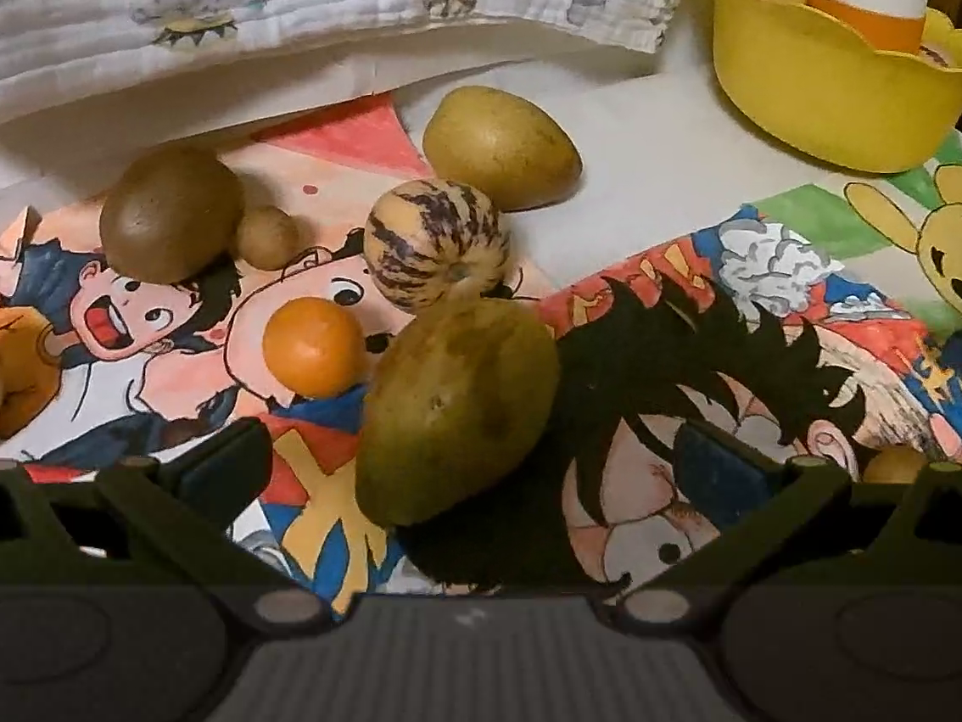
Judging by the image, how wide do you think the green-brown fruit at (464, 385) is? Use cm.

Somewhere near 4.9 cm.

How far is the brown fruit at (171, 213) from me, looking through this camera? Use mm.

Around 232 mm.

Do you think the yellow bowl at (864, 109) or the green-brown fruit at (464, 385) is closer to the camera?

The green-brown fruit is nearer the lens.

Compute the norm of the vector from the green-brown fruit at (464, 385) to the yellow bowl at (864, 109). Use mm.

Somewhere around 279 mm.

